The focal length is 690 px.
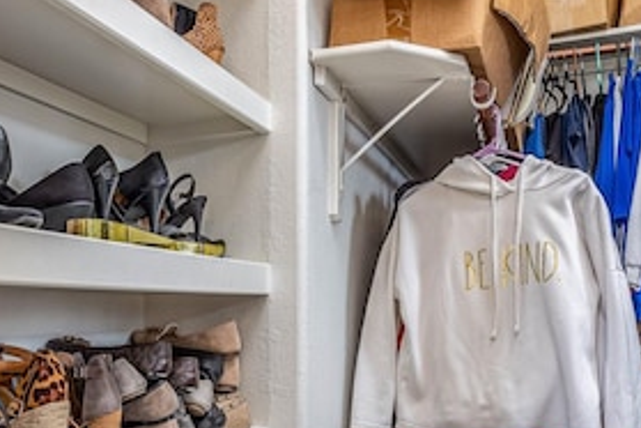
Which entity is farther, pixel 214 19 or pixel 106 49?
pixel 214 19

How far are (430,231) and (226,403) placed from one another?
2.08 feet

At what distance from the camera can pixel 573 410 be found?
1.39 meters

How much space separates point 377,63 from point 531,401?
29.2 inches

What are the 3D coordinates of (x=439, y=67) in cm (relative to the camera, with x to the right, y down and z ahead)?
(21, -26, 136)

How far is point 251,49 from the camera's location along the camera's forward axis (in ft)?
4.55

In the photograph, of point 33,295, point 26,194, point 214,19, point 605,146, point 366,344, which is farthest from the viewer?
point 605,146

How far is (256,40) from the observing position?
138 cm

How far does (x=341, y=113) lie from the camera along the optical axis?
4.97 ft

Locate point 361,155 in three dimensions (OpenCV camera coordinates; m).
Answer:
(0.09, -0.12, 1.62)

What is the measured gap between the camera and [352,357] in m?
1.61

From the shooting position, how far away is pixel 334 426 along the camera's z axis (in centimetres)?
144

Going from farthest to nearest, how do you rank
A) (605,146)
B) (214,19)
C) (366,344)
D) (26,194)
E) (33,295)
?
(605,146), (366,344), (214,19), (33,295), (26,194)

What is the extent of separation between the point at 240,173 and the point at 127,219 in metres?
0.32

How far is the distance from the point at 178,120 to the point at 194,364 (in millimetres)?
499

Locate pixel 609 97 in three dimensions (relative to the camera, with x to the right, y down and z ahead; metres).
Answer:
(0.82, -0.32, 2.16)

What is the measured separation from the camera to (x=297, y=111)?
1.34 metres

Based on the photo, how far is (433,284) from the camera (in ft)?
5.09

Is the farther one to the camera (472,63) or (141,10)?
(472,63)

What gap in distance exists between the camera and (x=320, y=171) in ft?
4.67

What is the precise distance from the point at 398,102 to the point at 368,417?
71 centimetres

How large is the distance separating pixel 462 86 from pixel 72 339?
91cm

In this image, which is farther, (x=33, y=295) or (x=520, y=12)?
(x=520, y=12)
